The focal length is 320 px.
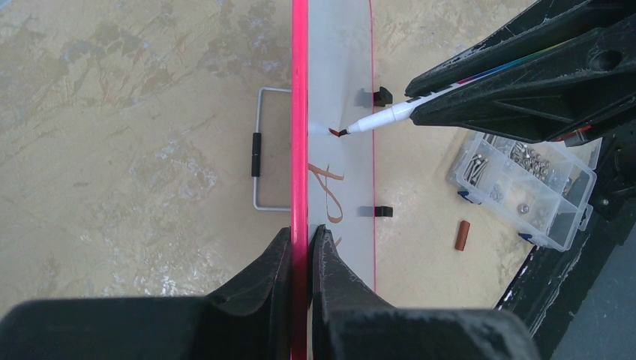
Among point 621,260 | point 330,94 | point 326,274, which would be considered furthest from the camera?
point 621,260

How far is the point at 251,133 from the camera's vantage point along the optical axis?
0.400 metres

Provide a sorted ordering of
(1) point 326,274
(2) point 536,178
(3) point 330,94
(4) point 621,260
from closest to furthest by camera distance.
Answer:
1. (1) point 326,274
2. (3) point 330,94
3. (2) point 536,178
4. (4) point 621,260

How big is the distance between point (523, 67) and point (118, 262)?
0.408 m

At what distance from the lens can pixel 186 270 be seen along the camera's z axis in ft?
1.218

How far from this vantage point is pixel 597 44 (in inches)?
5.01

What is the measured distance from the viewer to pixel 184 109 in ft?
1.261

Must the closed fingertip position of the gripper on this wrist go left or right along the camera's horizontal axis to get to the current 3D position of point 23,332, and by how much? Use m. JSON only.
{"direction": "left", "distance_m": 0.021}

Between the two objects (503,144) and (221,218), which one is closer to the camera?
(221,218)

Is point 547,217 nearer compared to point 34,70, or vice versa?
point 34,70

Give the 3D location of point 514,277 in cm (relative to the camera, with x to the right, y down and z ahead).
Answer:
(28.5, 14.2, 47.6)

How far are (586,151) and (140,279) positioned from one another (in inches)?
26.20

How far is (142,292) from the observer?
35.9 centimetres

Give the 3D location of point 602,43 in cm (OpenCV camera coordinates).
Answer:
(11.1, -5.5, 12.6)

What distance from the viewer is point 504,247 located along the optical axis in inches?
18.61

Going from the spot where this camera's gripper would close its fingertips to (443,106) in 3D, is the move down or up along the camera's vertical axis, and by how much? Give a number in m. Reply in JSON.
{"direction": "up", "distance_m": 0.063}

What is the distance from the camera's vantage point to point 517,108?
0.525 ft

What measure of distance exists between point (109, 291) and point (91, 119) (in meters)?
0.193

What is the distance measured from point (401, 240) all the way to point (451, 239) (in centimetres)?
7.8

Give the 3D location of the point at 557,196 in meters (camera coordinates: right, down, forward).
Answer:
(0.335, 0.020, 0.455)

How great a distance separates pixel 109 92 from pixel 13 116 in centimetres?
9.6

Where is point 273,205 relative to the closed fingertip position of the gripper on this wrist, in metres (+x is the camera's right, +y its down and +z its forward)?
(-0.054, 0.004, 0.252)

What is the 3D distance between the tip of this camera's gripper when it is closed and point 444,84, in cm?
10.9

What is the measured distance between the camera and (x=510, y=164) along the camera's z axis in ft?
1.488

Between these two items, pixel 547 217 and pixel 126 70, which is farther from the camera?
pixel 547 217

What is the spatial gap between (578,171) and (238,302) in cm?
58.3

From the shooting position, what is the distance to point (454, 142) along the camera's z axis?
0.466 meters
